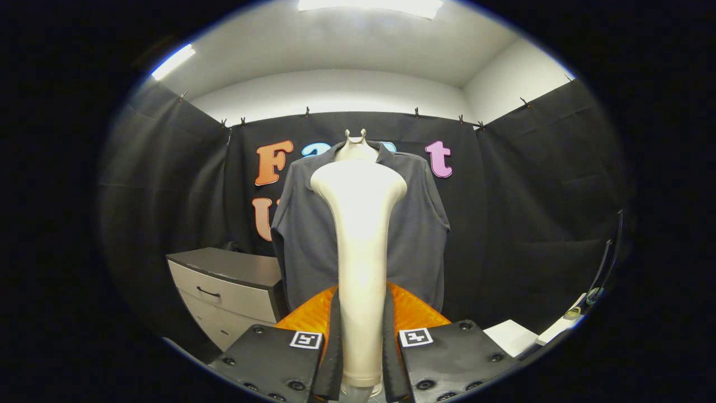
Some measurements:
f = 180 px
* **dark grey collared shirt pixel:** column 419, row 223
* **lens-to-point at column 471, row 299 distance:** 99.5 cm
